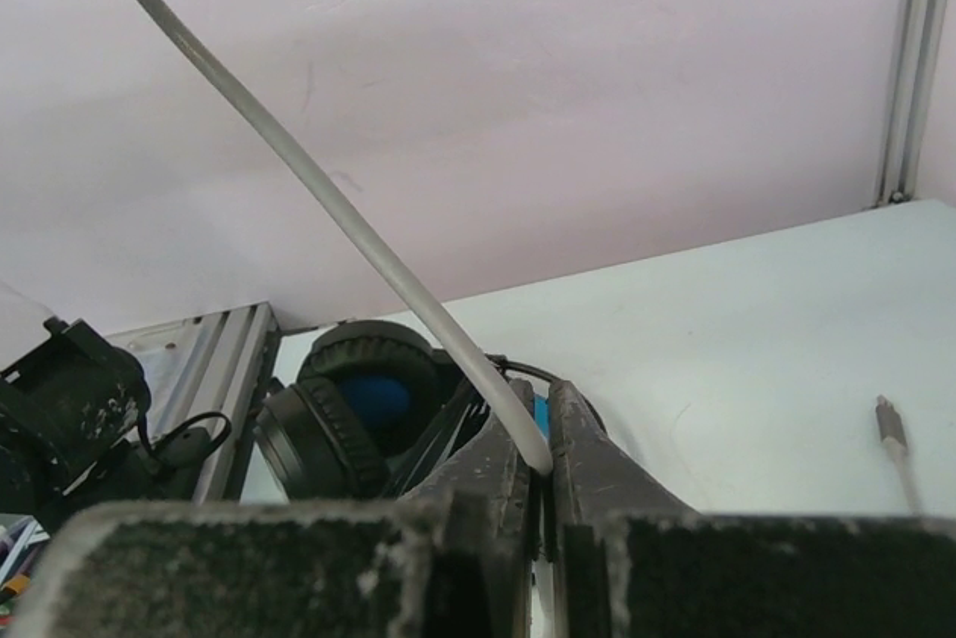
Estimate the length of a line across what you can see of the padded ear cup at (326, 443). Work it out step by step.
Actual span ≈ 5.4 cm
Edge pixels: (276, 475), (359, 424)
Span in the image = sqrt((359 - 276)^2 + (475 - 424)^2) = 97 px
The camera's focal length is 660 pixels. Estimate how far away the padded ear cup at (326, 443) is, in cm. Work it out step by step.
Distance from the camera = focal length * actual span / span in the image = 660 * 5.4 / 97 = 36.7 cm
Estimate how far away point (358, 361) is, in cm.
41.8
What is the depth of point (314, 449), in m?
0.37
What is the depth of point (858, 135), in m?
0.73
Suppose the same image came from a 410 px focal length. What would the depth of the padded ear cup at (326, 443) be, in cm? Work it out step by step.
Distance from the camera = focal length * actual span / span in the image = 410 * 5.4 / 97 = 22.8 cm
